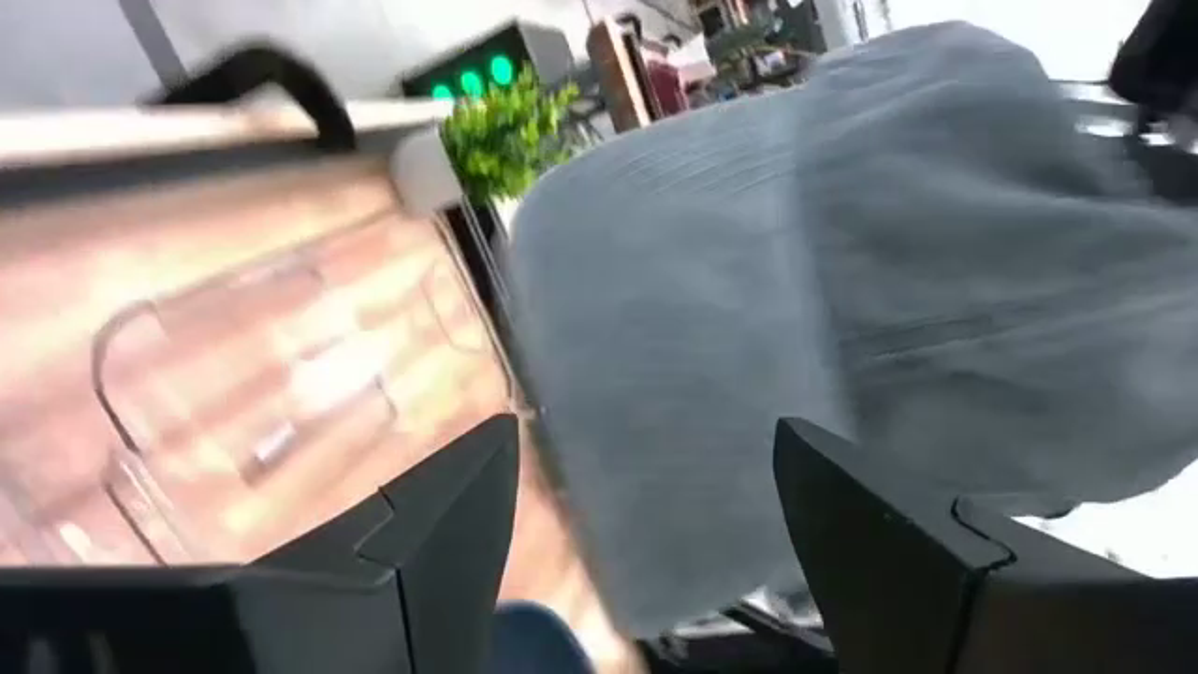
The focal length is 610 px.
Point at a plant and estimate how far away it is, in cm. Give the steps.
Position in the image: (506, 146)
Edges: (456, 166), (567, 108)
Size in the image = sqrt((567 - 456)**2 + (166 - 108)**2) = 125 px
Physical size ~ 11.5 cm
Distance = focal length * physical size / size in the image = 610 * 11.5 / 125 = 56.1 cm
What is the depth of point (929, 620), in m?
0.066
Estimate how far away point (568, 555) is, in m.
0.698
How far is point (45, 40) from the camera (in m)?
1.118
